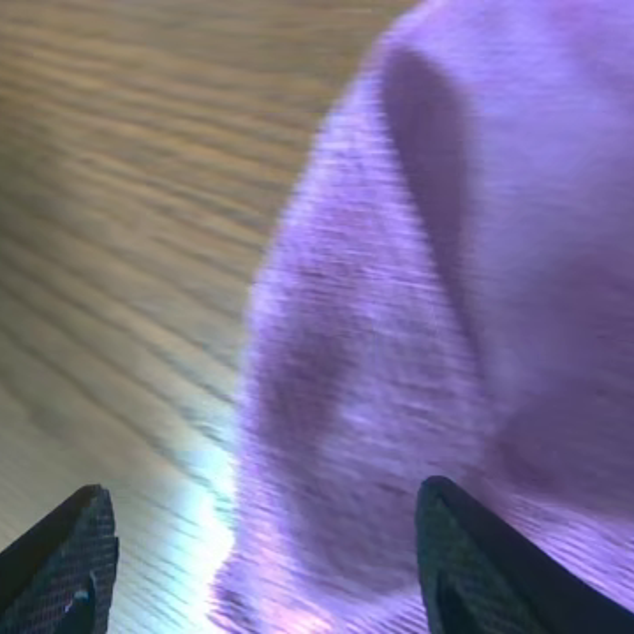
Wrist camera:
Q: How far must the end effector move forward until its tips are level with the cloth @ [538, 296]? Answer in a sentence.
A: Measured along the approach axis, the fingertips are short of the cloth @ [538, 296] by 48 mm.
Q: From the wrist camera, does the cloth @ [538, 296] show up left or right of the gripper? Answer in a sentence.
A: Aligning the TCP with the cloth @ [538, 296] requires a shift to the right.
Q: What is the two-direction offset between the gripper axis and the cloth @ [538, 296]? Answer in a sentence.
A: The alignment correction needed for the cloth @ [538, 296] in the end effector's frame is 65 mm to the right and 21 mm up.
